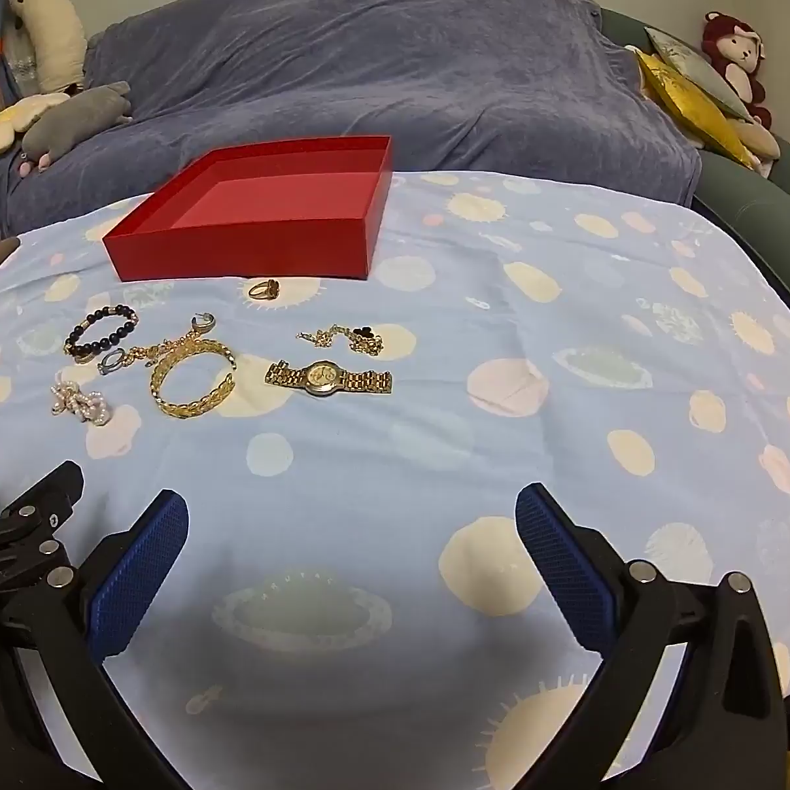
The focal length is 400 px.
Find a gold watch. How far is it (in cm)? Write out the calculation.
Pixel: (320, 378)
Opposite edges: (265, 378), (391, 378)
Size in pixels = 391 - 265 = 126 px
Physical size: about 7.4 cm
Distance from the camera = focal length * physical size / size in pixels = 400 * 7.4 / 126 = 23.5 cm
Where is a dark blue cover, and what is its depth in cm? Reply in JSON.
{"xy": [477, 74], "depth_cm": 92.7}
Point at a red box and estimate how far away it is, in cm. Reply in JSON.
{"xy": [299, 207], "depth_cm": 39.6}
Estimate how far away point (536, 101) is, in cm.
81.1
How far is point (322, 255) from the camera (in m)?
0.288
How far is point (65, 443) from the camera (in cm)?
20.7
